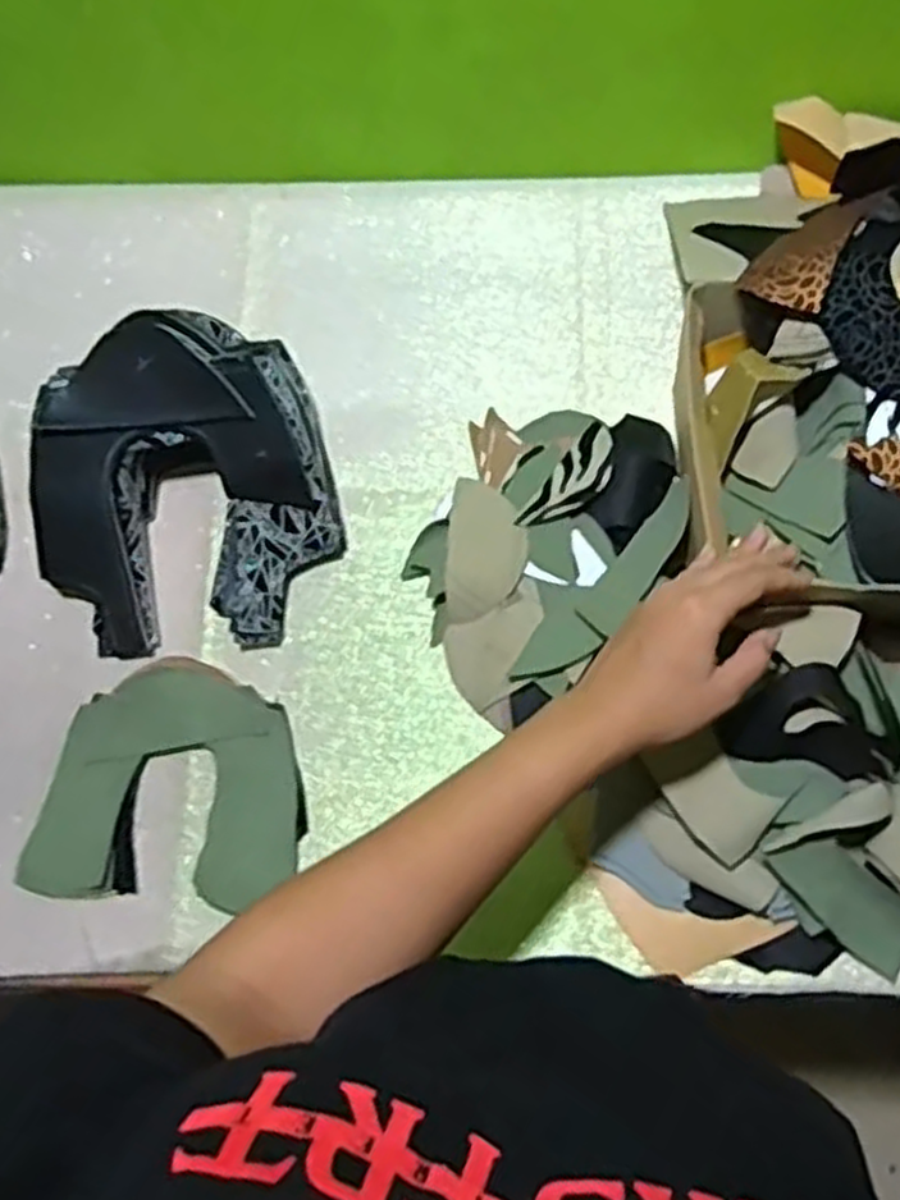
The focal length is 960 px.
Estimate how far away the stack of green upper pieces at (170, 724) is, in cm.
60.8
